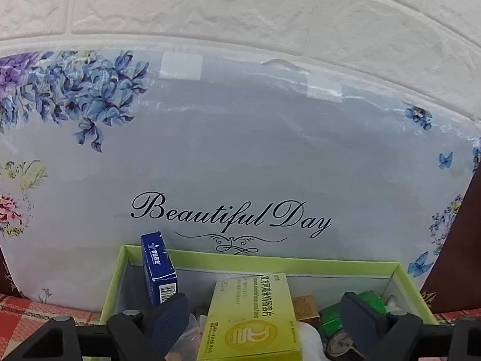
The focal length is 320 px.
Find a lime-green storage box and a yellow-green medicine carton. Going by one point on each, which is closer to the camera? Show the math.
Lime-green storage box: at (264, 262), depth: about 29.1 cm
Yellow-green medicine carton: at (251, 329), depth: about 21.1 cm
Comparison: 21.1 < 29.1
Closer: yellow-green medicine carton
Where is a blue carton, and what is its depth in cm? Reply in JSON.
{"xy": [159, 273], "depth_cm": 21.9}
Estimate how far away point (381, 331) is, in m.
0.103
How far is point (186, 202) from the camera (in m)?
0.254
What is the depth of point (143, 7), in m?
0.190
